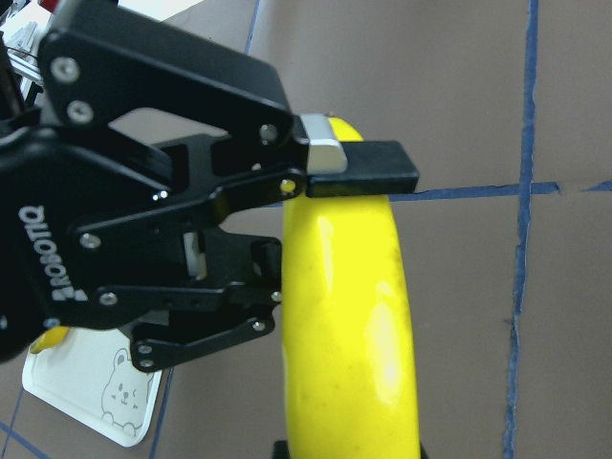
[request] I'd like to know which is nearer the camera: the spot at [265, 418] or the spot at [489, 224].
[reply] The spot at [489, 224], I think.
[request] depth from camera for the spot at [104, 433]
[reply] I'd estimate 594 mm.
[request] Give the 3D distance separating the spot at [265, 418] and the spot at [489, 224].
[reply] They're about 289 mm apart.
[request] Please report the distance between the lens and the spot at [251, 242].
[reply] Close to 182 mm.
[request] The spot at [110, 408] vs the spot at [73, 190]: is the first one nearer the camera? (Y/N)
[reply] N
